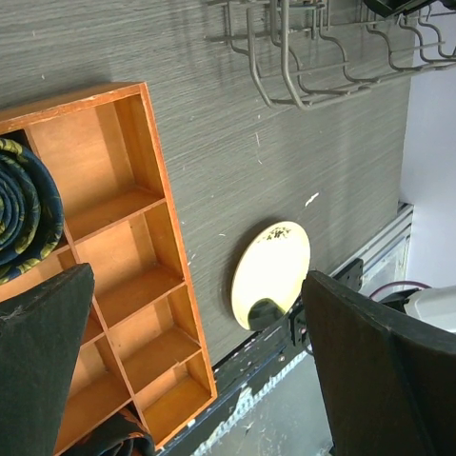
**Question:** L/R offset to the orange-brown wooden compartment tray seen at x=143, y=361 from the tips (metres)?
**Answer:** left: 0.057

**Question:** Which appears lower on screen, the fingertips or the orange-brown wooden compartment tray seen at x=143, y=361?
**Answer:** the orange-brown wooden compartment tray seen at x=143, y=361

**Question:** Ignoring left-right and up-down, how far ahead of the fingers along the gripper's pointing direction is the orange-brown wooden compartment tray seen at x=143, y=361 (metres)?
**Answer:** 0.053

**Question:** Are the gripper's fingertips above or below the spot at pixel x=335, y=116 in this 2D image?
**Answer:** below

